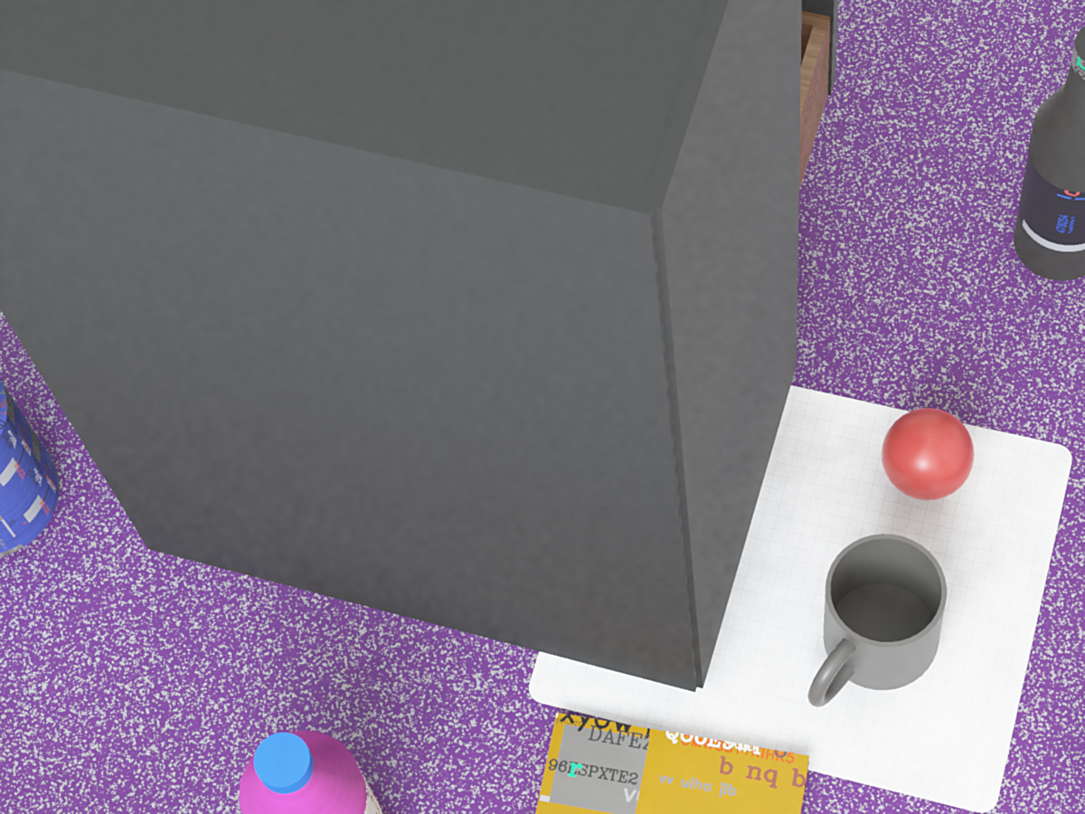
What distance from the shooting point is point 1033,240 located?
5.214ft

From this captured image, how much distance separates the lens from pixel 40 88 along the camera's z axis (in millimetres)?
1046

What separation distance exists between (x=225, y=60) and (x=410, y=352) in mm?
200

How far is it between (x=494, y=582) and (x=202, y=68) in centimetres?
49.3

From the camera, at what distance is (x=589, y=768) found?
1496mm

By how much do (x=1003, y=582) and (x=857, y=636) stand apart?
0.136 metres

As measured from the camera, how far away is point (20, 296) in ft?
4.152

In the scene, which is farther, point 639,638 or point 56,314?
point 639,638

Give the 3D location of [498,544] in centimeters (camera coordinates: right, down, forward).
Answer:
(-2.4, 7.6, 138.8)

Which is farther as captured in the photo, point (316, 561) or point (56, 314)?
point (316, 561)

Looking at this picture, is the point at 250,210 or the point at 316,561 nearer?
the point at 250,210

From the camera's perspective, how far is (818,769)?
1496 millimetres

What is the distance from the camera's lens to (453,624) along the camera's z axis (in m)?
1.544

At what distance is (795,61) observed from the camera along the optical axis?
1.263 meters

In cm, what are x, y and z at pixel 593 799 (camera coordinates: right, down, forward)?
(3.0, 23.2, 148.8)

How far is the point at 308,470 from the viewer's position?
1371mm

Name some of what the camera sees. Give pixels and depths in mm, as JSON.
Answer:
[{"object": "bottle", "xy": [305, 778], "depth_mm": 1329}, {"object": "ball", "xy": [928, 454], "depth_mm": 1516}]

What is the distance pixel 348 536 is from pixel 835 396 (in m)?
0.342
